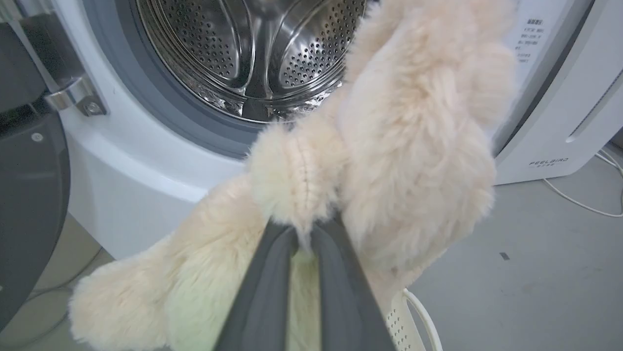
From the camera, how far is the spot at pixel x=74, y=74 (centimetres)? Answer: About 21.7 cm from the camera.
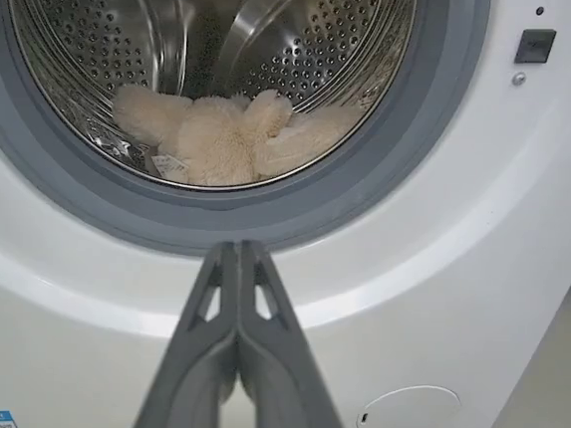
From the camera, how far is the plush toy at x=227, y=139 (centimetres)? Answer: About 48.4 cm from the camera.
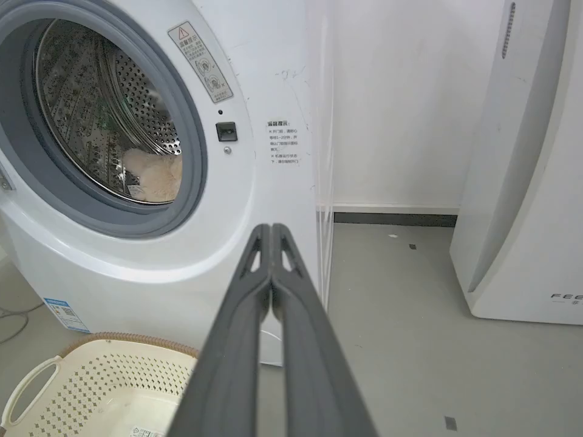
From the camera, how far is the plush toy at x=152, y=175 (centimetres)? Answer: About 54.9 cm from the camera.
